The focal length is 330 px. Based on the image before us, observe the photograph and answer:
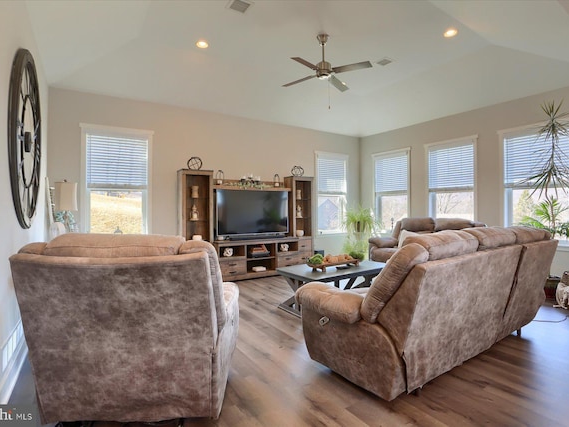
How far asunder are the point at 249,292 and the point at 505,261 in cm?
336

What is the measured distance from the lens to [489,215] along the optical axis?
5.57 metres

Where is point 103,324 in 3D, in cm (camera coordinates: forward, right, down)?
(157, -87, 53)

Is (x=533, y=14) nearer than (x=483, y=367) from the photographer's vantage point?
No

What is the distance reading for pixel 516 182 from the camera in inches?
207

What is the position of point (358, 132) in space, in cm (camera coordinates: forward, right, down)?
(771, 175, -191)

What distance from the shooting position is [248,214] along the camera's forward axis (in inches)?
234

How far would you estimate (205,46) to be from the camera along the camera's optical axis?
15.2 ft

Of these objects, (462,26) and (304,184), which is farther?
(304,184)

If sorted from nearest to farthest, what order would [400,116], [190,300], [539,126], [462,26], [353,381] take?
[190,300] → [353,381] → [462,26] → [539,126] → [400,116]

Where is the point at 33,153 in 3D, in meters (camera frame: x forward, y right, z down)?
(3.18, -2.42, -0.58)

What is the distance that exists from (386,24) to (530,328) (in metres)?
3.80

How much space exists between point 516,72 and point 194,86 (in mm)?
4910

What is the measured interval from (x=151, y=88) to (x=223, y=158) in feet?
5.32

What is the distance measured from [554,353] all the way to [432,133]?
15.3 ft

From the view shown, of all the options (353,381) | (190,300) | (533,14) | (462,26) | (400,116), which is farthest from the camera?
(400,116)

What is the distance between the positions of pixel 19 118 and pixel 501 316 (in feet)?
13.4

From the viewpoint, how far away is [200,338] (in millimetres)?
1659

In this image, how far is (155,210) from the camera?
5372mm

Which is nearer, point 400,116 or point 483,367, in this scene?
point 483,367

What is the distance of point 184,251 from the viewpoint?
157 cm

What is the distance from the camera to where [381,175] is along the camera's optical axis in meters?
7.47

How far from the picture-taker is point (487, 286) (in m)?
2.29
